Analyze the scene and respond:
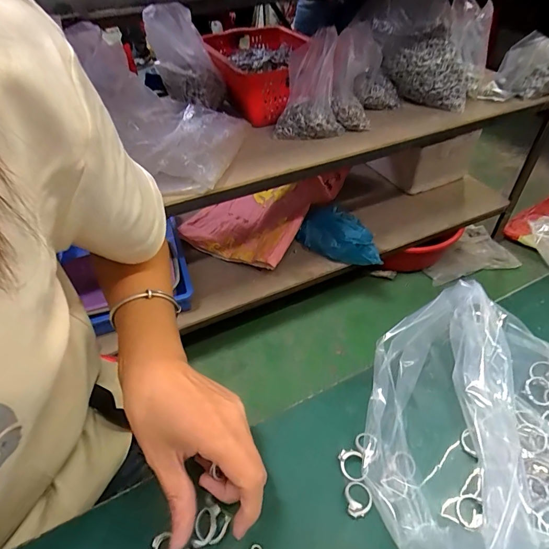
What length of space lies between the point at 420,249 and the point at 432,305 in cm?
101.1

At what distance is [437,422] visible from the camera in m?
0.29

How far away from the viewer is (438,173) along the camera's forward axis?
4.362ft

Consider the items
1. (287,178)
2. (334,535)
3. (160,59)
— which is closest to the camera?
(334,535)

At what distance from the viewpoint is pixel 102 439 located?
1.203ft

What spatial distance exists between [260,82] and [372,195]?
636 mm

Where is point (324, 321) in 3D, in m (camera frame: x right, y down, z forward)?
(0.175, 0.166, 1.272)

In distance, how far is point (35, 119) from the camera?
17.4 centimetres

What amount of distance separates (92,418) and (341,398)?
252mm

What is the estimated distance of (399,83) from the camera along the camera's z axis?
3.185ft

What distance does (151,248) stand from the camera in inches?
12.18

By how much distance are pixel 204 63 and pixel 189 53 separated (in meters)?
0.05

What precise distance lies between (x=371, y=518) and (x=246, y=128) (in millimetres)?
924

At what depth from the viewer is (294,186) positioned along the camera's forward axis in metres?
1.24

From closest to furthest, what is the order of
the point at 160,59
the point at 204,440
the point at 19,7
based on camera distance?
the point at 19,7, the point at 204,440, the point at 160,59

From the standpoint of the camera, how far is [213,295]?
3.685 feet

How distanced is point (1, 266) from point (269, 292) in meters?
0.93

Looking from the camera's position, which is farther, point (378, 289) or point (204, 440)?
point (378, 289)

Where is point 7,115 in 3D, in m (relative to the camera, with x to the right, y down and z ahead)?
(-0.121, -0.072, 0.164)

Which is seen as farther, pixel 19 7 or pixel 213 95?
pixel 213 95

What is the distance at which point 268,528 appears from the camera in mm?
245

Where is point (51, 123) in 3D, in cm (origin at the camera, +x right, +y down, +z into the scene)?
(-11.1, -7.5, 18.0)

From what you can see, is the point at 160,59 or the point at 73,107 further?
the point at 160,59
